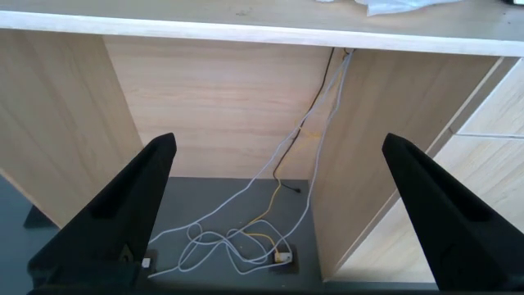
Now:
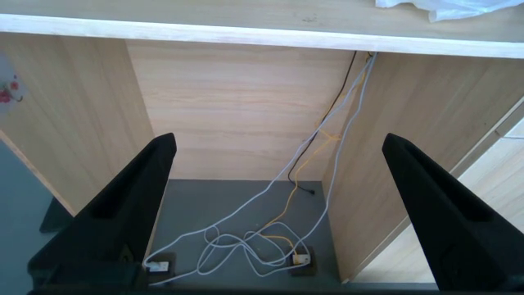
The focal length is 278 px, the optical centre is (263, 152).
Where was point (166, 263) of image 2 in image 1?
[148, 259]
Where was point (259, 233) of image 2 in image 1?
[242, 230]
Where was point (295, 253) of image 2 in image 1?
[276, 251]
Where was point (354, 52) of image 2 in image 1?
[332, 49]
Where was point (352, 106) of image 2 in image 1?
[332, 105]
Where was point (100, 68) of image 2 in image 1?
[72, 64]
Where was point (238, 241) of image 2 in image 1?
[221, 238]
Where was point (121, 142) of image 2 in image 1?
[98, 138]
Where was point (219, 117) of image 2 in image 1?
[200, 115]
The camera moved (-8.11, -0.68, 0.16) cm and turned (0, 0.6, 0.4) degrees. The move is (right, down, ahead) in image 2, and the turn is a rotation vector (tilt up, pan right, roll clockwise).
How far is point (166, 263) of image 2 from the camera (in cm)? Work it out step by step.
Same point in image 1: (148, 259)
Lens distortion: small
Without the rotation = (148, 259) rotated by (0, -0.6, -0.4) degrees = (145, 260)
Parallax in x = 145 − 166 = -21 px
Pixels from centre = 145 − 263 = -118 px
Depth = (focal length × move right − pixels from centre × move ahead) / parallax = (278 × (-8.11) − (-118) × 0.16) / (-21) = (-2254.58 − (-18.88)) / (-21) = -2235.7 / (-21) = 106.5 cm
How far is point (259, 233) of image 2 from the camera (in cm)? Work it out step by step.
Same point in image 1: (242, 230)
Lens distortion: small
Without the rotation = (242, 230) rotated by (0, -0.6, -0.4) degrees = (240, 230)
Parallax in x = 240 − 259 = -19 px
Pixels from centre = 240 − 263 = -23 px
Depth = (focal length × move right − pixels from centre × move ahead) / parallax = (278 × (-8.11) − (-23) × 0.16) / (-19) = (-2254.58 − (-3.68)) / (-19) = -2250.9 / (-19) = 118.5 cm
